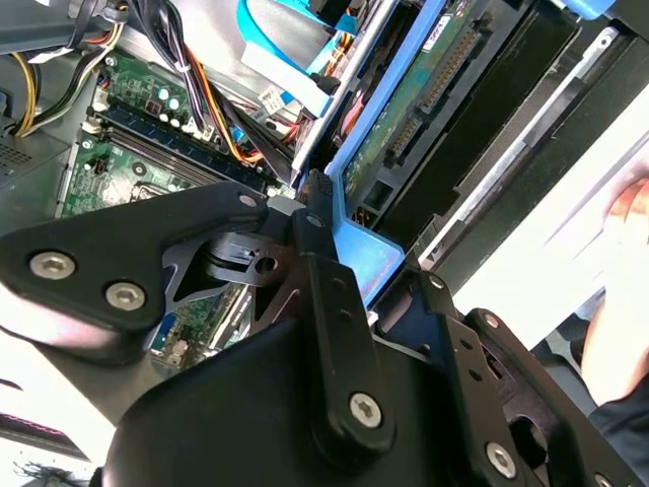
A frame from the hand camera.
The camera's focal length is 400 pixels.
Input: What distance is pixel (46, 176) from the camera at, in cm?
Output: Approximately 31.8 cm.
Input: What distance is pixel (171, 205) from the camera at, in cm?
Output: It's 9.2 cm away.
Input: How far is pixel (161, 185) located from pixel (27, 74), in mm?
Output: My estimate is 117 mm.
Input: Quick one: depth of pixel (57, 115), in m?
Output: Around 0.307 m.
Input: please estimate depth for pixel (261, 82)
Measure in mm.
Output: 320 mm.
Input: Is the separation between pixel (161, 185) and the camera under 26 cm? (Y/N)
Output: N.
